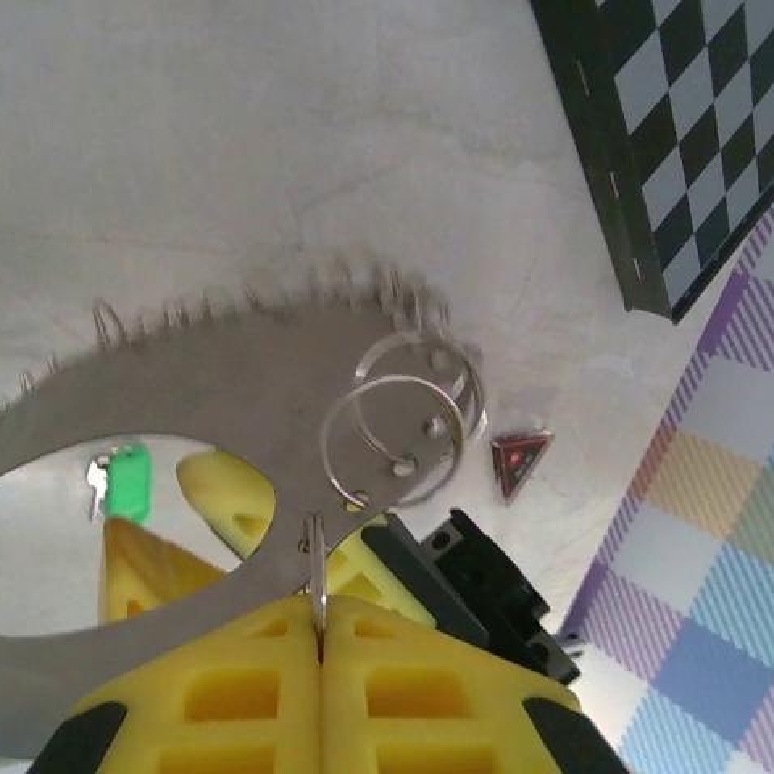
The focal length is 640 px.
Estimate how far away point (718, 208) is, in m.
0.458
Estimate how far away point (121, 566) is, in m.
0.123
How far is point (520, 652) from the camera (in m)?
0.146
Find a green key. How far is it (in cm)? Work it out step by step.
Position in the image: (128, 479)
Opposite edges: (107, 484), (150, 484)
Size in pixels = 150 - 107 = 43 px
Physical size ≈ 2.1 cm
Distance from the camera = focal length × physical size / size in pixels = 640 × 2.1 / 43 = 31.3 cm
